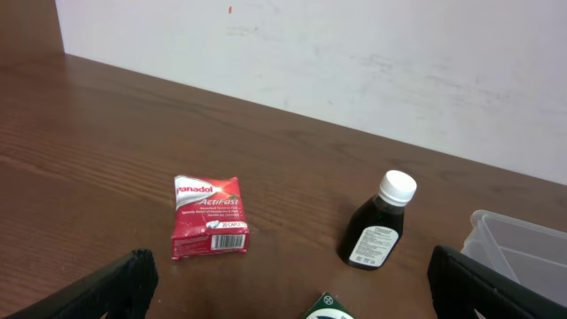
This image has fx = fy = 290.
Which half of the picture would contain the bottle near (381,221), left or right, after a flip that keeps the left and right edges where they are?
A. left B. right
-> B. right
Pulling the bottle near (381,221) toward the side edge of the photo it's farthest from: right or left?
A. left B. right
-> A. left
